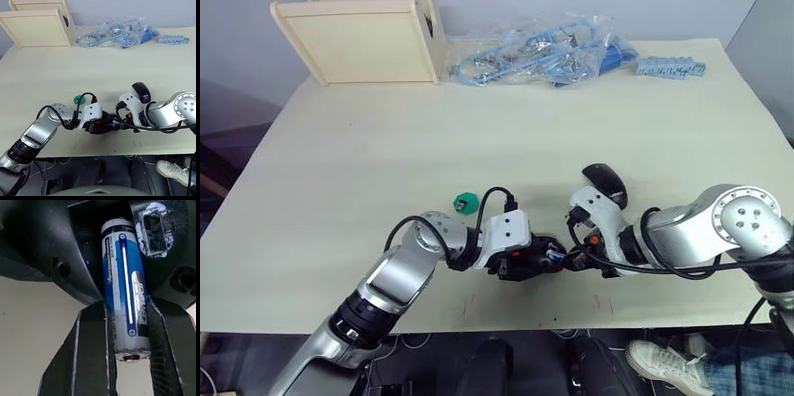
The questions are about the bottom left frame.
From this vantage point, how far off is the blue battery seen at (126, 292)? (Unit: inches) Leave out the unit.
3.7

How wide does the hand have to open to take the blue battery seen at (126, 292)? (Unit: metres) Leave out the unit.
0.013

